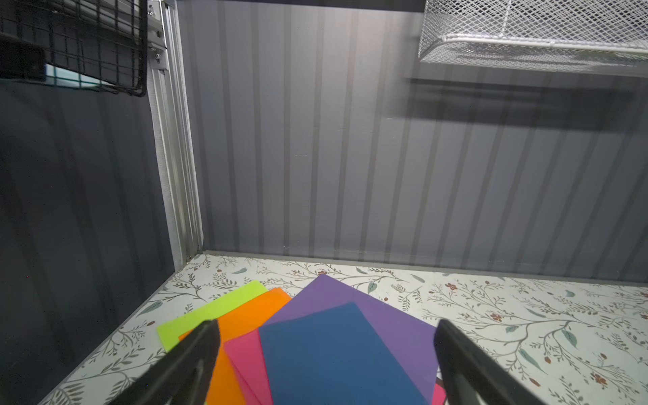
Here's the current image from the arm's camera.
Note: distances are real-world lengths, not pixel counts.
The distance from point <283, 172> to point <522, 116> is 45.4 centimetres.
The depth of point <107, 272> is 32.9 centimetres.
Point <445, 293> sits 40.1 centimetres from the camera.
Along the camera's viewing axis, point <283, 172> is 46.2 centimetres out.
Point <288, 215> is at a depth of 48.8 centimetres.
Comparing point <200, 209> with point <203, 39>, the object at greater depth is point <200, 209>.
